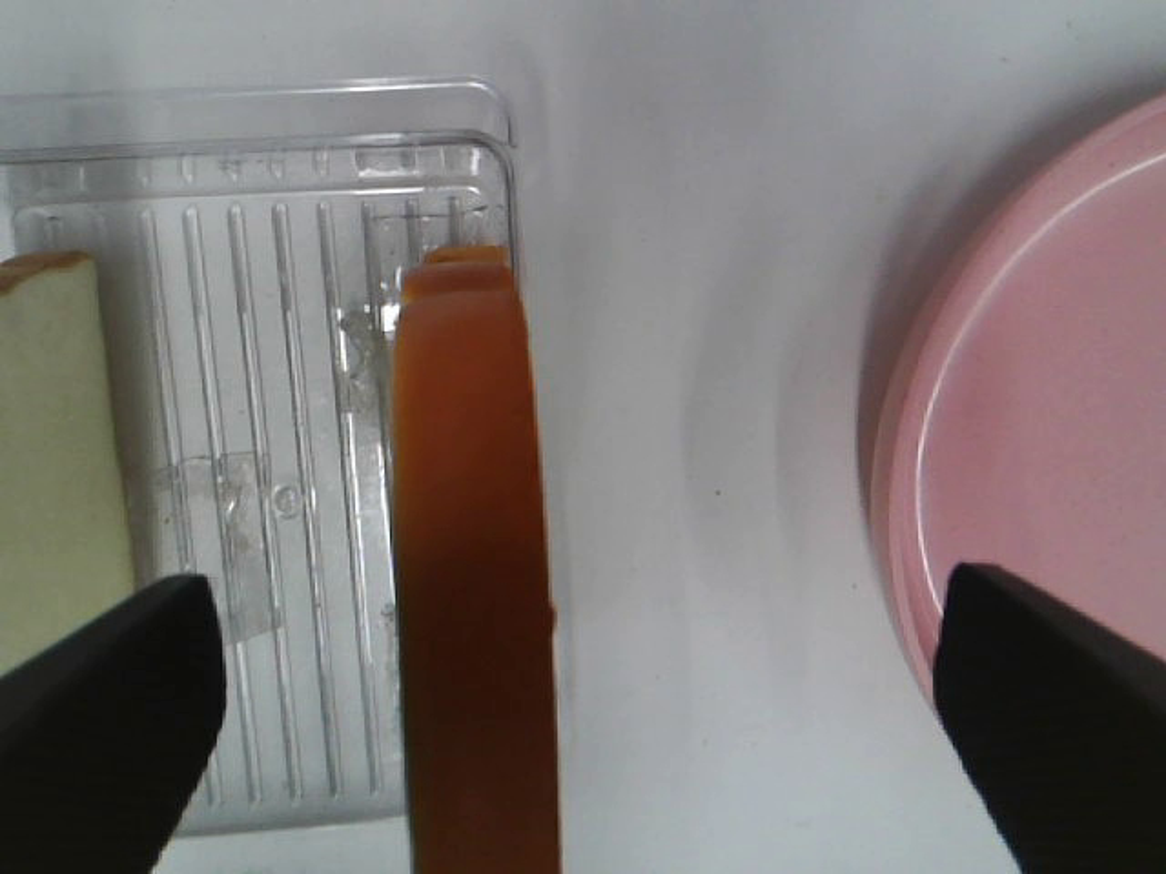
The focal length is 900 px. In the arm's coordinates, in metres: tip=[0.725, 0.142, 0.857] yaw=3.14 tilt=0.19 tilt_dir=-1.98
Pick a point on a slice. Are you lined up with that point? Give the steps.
Slice: pixel (467, 487)
Where the gripper would land: (579, 633)
Offset right in the image ~ -0.014 m
Offset up in the image ~ 0.024 m
Image right, in the arm's axes = (cos(yaw), sin(yaw)) = (cos(3.14), sin(3.14)) = (-1.000, 0.002)
Image up, in the arm's axes = (-sin(yaw), cos(yaw)) = (-0.002, -1.000)
Move = offset right * image right + offset up * image up = -0.014 * (-1.000, 0.002) + 0.024 * (-0.002, -1.000) = (0.014, -0.024) m
Goal = tip + move = (0.725, 0.142) + (0.014, -0.024) = (0.739, 0.118) m
Distance to move = sqrt(0.014**2 + (-0.024)**2) = 0.028 m
Lined up (within 0.02 m)? 0.028 >= 0.02, so no
